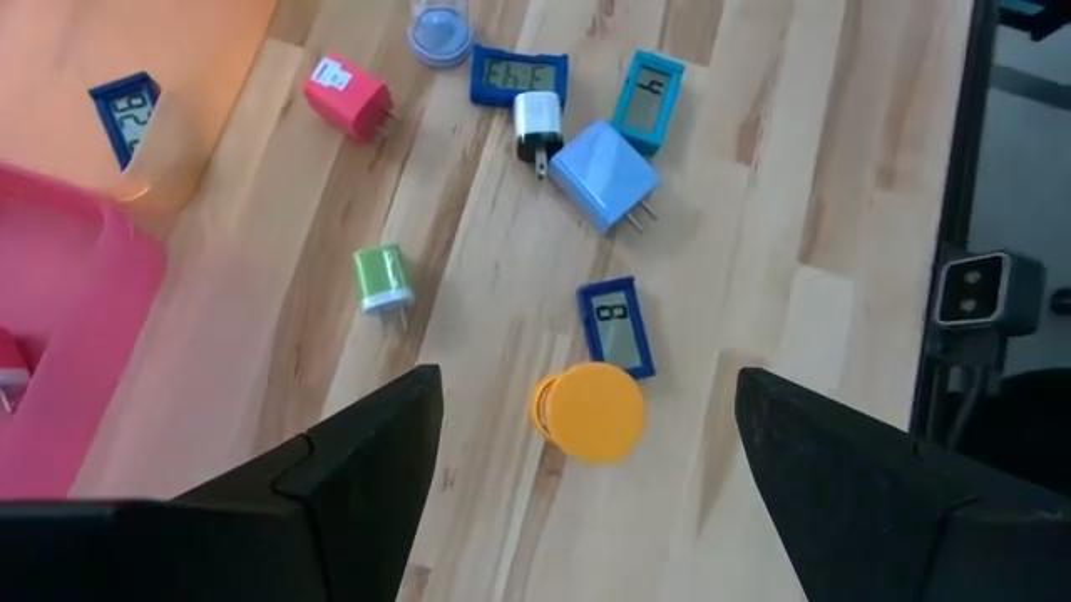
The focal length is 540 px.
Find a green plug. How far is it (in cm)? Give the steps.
Location: (382, 276)
Opposite edges: (362, 292), (411, 283)
Apparent span = √((411 - 362)² + (292 - 283)²) = 50 px
Physical span ≈ 2.8 cm
Depth = focal length × physical span / apparent span = 540 × 2.8 / 50 = 30.2 cm
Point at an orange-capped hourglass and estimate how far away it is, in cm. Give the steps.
Location: (589, 412)
Opposite edges: (587, 362), (587, 462)
Apparent span = 462 - 362 = 100 px
Physical span ≈ 4.3 cm
Depth = focal length × physical span / apparent span = 540 × 4.3 / 100 = 23.2 cm
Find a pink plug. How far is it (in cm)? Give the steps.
Location: (347, 97)
Opposite edges: (330, 124), (365, 71)
Apparent span = √((365 - 330)² + (124 - 71)²) = 64 px
Physical span ≈ 3.9 cm
Depth = focal length × physical span / apparent span = 540 × 3.9 / 64 = 32.9 cm
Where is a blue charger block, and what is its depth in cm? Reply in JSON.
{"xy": [603, 173], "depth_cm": 33.0}
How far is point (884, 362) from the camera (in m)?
0.35
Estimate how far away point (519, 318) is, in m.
0.34
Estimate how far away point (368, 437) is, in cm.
7.4
